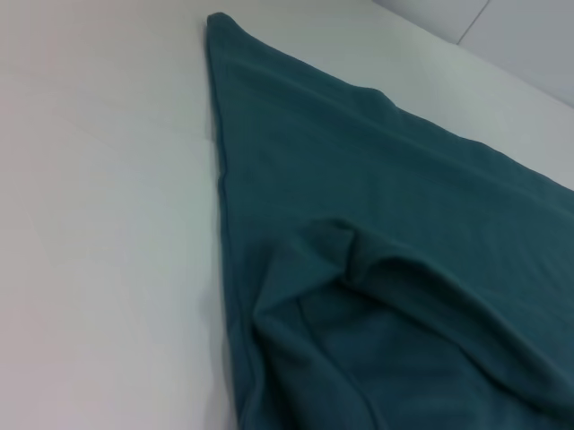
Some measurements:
Q: Distance of pixel 271,342 from camera < 0.32 metres? Return a boolean.
A: true
Q: How far is pixel 429,365 from me, looking through this camera in m? Leave out the unit.
A: 0.286
Q: Check whether the distance from the camera to pixel 156,35 is below 0.2 metres. Return a boolean.
A: false
Q: From the camera, how far is pixel 53,99 in m? Leave out the unit.
A: 0.296
Q: Does pixel 19,253 appear closer to the camera than pixel 352,158 in this picture? Return a boolean.
A: true
Q: distance from pixel 19,253 to pixel 156,35 in m? Leave out the unit.
A: 0.248
Q: Depth estimate for pixel 388,372, please. Answer in m. Leave out the unit.
A: 0.267
